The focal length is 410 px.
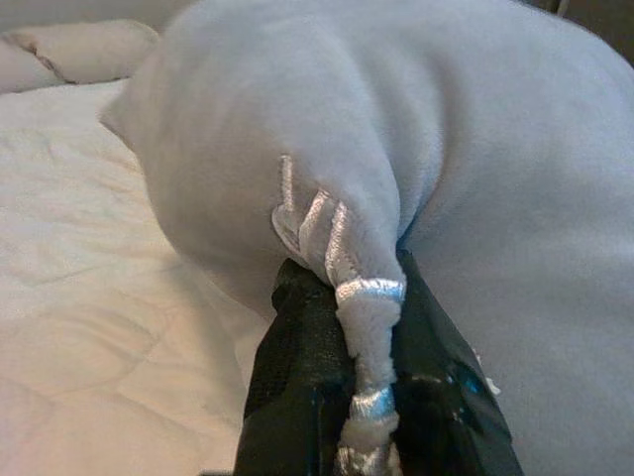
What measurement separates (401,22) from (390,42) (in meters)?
0.012

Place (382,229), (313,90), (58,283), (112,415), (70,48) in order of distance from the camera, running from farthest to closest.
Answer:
(70,48), (58,283), (112,415), (313,90), (382,229)

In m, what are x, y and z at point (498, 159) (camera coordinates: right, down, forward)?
(0.045, -0.021, 0.105)

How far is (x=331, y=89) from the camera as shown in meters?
0.092

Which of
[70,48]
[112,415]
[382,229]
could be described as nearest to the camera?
[382,229]

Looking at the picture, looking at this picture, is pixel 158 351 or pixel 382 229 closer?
pixel 382 229

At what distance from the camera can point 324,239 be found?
0.227 ft

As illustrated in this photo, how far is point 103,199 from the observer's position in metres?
0.527

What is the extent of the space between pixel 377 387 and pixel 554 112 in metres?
0.099

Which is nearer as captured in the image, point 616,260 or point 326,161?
point 326,161

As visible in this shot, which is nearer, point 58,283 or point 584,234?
point 584,234

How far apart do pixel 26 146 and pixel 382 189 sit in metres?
0.759

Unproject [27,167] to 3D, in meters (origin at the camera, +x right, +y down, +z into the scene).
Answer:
(-0.429, -0.106, 0.590)

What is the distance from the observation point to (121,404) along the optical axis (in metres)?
0.299

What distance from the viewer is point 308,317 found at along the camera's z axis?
0.213 feet

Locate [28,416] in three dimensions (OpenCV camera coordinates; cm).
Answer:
(-20.9, 12.4, 28.9)

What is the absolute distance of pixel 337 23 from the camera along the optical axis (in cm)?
12.1

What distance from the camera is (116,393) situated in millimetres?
306

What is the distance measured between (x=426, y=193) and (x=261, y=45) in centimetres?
6.4

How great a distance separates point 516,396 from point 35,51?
3.595 ft

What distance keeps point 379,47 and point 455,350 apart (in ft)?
0.277

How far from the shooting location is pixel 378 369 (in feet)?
0.198

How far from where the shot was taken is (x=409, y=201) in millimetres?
93
